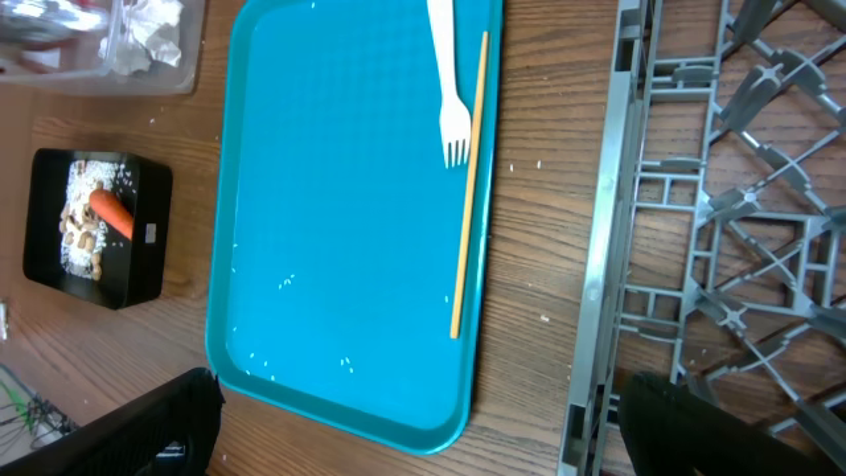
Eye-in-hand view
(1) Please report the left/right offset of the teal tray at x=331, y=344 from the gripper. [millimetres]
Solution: The lateral shift required before the jaws line up with the teal tray is 82 millimetres left.
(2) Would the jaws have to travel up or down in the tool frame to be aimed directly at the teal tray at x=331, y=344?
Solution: To aim directly at the teal tray at x=331, y=344, the end effector must shift, in its own frame, down.
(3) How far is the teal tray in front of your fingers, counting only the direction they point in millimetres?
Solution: Projected onto the approach axis, the distance from the fingertips to the teal tray comes to 245 millimetres.
